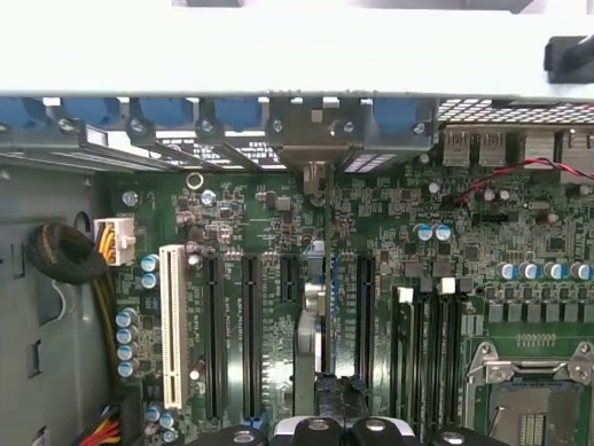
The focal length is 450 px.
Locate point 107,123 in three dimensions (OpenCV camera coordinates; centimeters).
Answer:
(-5.3, -2.8, 13.0)

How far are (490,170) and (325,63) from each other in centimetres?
17.3

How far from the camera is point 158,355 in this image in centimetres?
24.8

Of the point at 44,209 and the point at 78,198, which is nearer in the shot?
the point at 44,209

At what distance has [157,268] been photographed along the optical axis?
0.793 feet

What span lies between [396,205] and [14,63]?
185 mm

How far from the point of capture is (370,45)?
3.54 inches

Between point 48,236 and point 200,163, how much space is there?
7.0cm

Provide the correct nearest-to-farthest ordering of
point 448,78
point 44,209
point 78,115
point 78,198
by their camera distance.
point 448,78, point 78,115, point 44,209, point 78,198

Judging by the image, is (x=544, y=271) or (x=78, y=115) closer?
(x=78, y=115)

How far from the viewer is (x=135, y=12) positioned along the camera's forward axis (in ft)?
0.300

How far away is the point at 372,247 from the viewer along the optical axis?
0.242 metres

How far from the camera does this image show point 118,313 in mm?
242

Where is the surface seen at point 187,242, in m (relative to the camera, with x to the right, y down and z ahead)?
(-0.058, 0.011, 0.244)

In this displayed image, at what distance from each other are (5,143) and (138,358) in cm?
14.6

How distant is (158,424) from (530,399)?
20.7cm

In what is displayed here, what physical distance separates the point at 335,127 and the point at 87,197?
0.158 metres

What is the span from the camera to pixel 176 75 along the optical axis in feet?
0.301

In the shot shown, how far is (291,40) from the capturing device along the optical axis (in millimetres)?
90

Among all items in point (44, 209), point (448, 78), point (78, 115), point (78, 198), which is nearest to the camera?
point (448, 78)

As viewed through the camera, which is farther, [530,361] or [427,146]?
[530,361]

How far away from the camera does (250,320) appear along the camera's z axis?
0.245 m

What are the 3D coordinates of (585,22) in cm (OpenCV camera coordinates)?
(5.8, -4.0, 9.0)
